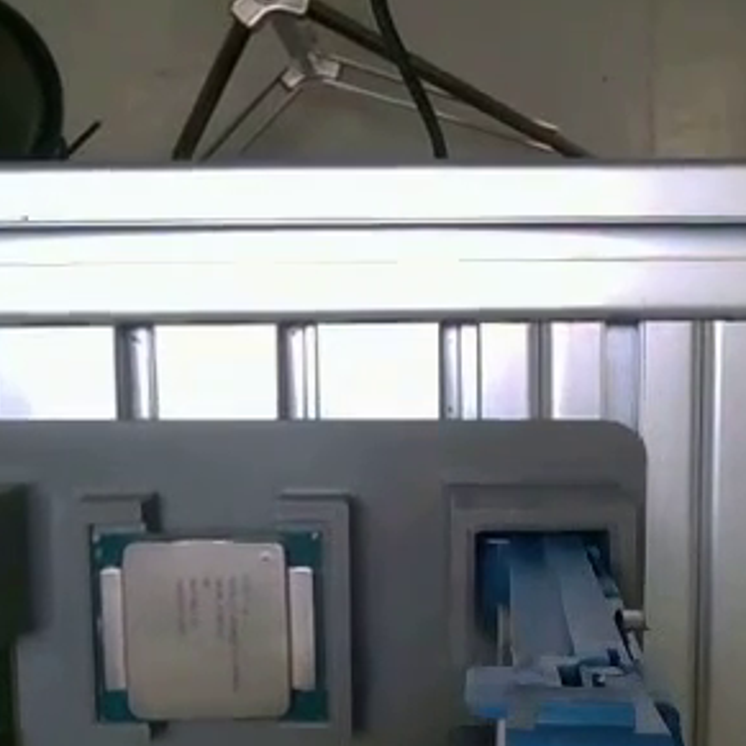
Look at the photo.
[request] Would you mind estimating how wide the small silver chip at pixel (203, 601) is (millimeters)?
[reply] 37
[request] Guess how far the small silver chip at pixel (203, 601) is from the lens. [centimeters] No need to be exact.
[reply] 23
